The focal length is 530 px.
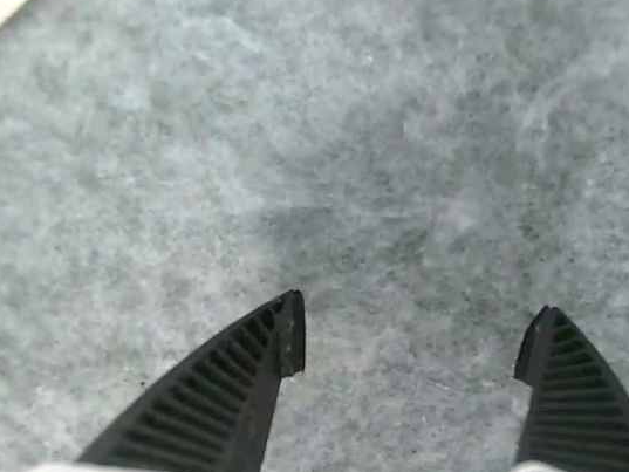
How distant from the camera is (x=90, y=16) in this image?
0.119 m

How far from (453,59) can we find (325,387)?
3.27 inches

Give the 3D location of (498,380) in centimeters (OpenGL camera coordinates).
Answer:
(4.5, -3.5, -12.7)

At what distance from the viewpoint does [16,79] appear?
123 millimetres

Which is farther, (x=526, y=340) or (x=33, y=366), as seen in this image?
(x=33, y=366)

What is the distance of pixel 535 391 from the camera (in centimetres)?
9.3

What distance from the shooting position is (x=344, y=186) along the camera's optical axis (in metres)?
0.122

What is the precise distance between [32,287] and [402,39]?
4.13 inches

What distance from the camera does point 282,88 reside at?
0.119 metres

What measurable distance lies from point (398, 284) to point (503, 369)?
33 millimetres

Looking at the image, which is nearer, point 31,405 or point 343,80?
point 343,80

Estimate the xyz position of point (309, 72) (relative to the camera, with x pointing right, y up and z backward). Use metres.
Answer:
(-0.001, 0.037, -0.118)

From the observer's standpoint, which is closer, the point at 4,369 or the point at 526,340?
the point at 526,340

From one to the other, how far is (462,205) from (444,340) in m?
0.033

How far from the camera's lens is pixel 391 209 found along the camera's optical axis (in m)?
0.122

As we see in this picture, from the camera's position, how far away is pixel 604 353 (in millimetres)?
124

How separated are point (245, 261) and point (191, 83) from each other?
4.2 centimetres

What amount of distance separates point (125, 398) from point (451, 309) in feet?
0.274

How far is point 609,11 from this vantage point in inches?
4.33

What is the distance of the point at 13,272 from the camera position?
132mm

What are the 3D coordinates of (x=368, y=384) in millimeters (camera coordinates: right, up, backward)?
(13, -37, -130)
